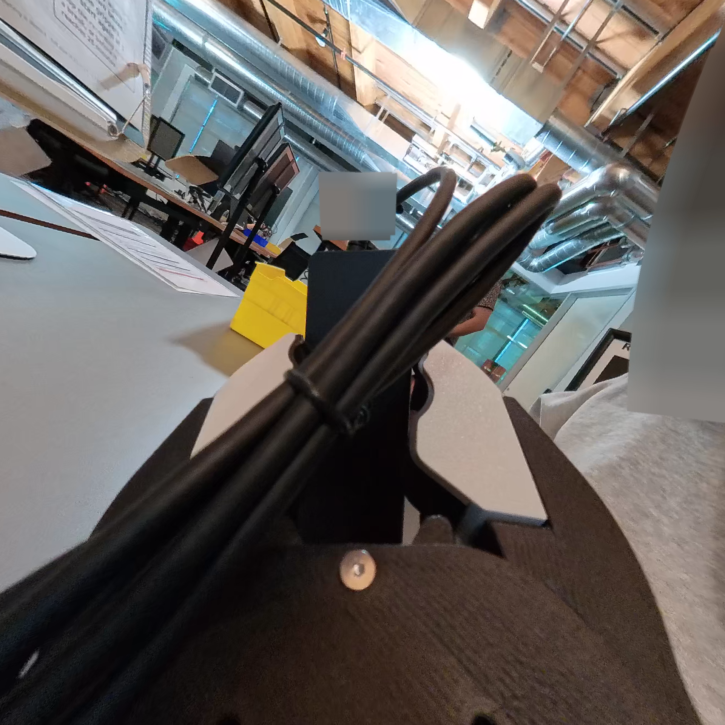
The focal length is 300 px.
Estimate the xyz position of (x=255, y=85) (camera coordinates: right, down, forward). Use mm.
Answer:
(-1694, -4389, 4813)

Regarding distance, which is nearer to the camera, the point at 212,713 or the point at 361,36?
the point at 212,713

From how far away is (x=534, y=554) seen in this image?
0.056 meters

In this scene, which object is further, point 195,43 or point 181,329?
point 195,43

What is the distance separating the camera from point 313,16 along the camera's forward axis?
3802 mm

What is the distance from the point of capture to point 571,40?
7.705 feet

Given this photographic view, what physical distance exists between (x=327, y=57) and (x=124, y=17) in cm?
568.2

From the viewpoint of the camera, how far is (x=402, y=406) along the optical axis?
4.65 inches

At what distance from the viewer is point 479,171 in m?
4.280

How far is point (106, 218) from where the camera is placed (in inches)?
22.66

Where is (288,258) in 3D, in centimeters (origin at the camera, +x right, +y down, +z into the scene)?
(-86.1, -121.3, 354.7)

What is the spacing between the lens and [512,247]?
0.244 feet

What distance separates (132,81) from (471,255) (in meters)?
0.409

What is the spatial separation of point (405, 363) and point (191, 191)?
3227mm

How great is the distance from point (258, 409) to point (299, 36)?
615.9cm

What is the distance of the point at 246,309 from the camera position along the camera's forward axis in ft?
1.422

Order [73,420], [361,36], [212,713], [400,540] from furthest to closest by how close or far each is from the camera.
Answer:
[361,36], [73,420], [400,540], [212,713]
